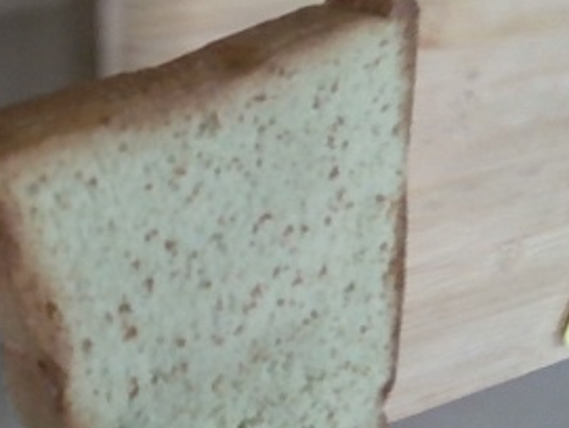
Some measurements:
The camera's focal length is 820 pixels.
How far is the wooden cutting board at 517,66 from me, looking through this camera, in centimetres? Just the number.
31.3

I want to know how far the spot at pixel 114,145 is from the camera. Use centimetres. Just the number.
13.0

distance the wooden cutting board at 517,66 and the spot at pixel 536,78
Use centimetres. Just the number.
1.3

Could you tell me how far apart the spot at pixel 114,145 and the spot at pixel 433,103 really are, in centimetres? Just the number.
18.9

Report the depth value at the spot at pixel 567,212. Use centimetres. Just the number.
37.6

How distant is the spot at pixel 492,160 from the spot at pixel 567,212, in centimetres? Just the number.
6.3

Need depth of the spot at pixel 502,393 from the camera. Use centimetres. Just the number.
45.4

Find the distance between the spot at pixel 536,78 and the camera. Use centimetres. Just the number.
32.1

